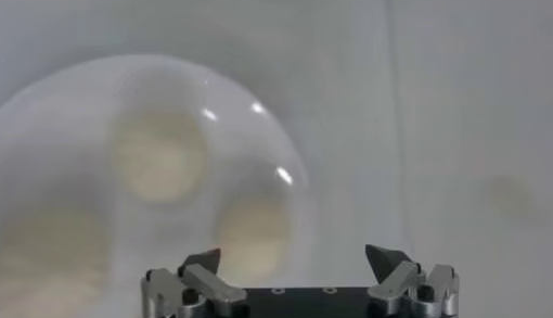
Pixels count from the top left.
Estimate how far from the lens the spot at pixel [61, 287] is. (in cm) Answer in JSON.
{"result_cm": 27.4}
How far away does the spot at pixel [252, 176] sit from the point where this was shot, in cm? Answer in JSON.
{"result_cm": 38.2}
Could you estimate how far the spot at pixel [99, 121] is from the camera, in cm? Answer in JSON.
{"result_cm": 30.1}
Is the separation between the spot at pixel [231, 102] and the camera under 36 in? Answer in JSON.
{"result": true}
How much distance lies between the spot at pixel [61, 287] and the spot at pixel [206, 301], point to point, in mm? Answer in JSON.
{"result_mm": 189}
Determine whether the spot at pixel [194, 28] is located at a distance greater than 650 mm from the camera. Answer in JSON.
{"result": false}
